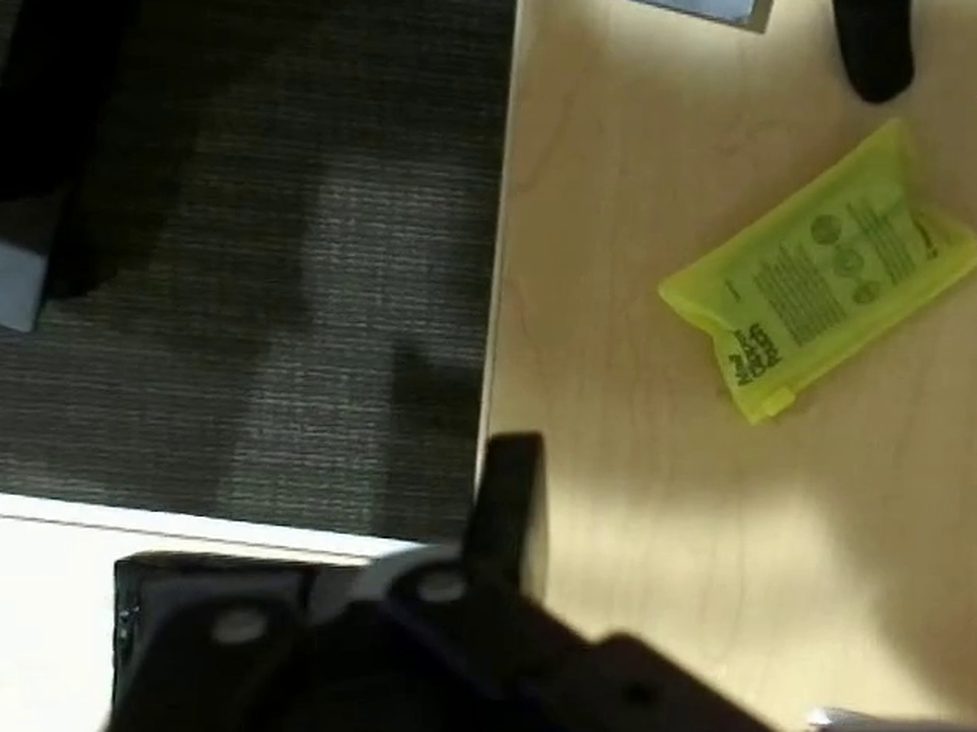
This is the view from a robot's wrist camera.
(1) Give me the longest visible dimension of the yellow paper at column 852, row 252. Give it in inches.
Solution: 3.4 inches
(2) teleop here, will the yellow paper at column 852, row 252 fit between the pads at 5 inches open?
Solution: yes
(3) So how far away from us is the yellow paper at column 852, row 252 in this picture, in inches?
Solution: 15.3 inches
